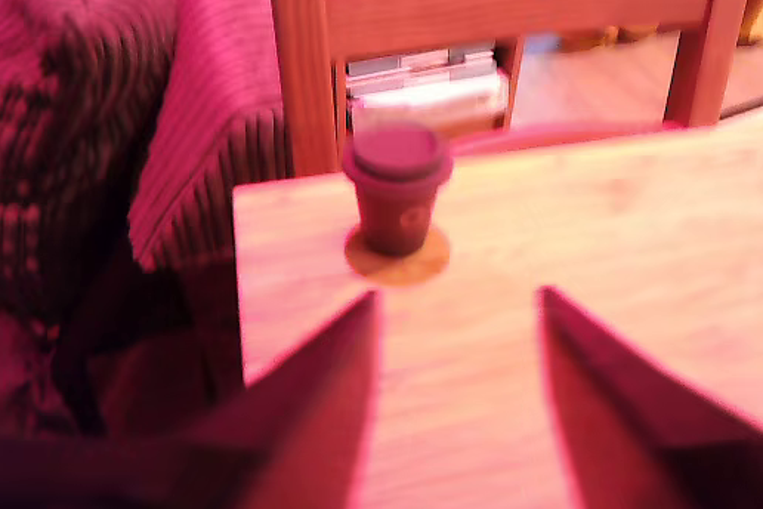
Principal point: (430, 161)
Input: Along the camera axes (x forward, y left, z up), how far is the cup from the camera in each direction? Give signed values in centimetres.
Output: (21.0, 1.0, -0.1)
